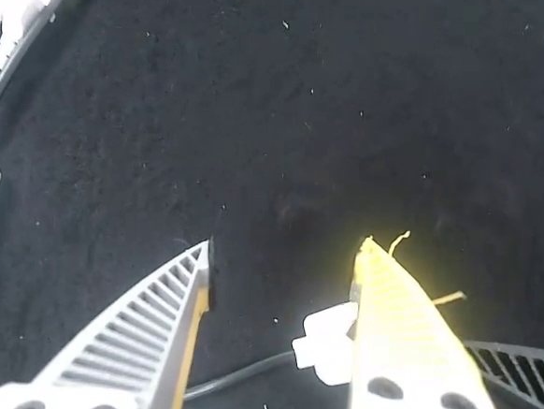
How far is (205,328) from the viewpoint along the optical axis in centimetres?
18.8

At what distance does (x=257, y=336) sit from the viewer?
0.190 metres

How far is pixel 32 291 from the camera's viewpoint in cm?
18.2

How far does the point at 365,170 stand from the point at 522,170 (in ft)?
0.280

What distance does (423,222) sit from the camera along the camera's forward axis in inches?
8.47

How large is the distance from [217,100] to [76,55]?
7.6 centimetres

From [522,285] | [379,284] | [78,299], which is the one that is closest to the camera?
[379,284]

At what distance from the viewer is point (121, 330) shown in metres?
0.091

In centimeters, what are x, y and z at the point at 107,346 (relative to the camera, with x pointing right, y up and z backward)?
(-3.3, -2.9, -8.6)

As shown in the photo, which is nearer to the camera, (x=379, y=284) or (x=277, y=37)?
(x=379, y=284)

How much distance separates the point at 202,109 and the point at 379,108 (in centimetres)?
9.4

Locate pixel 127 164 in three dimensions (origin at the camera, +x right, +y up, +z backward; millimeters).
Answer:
(-70, 19, -203)

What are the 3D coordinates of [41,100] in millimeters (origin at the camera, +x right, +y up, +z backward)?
(-113, 51, -206)

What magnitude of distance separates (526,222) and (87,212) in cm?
21.6

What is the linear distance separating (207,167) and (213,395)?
0.102 metres

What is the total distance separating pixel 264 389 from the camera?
18.5 cm

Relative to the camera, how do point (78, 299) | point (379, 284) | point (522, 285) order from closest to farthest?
point (379, 284)
point (78, 299)
point (522, 285)

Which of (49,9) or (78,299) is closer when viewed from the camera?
(78,299)

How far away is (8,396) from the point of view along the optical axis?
7.0 centimetres

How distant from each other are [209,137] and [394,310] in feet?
0.484

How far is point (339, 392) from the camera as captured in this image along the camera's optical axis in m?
0.189

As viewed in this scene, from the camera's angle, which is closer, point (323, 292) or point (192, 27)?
point (323, 292)

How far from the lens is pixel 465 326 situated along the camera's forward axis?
0.204 m
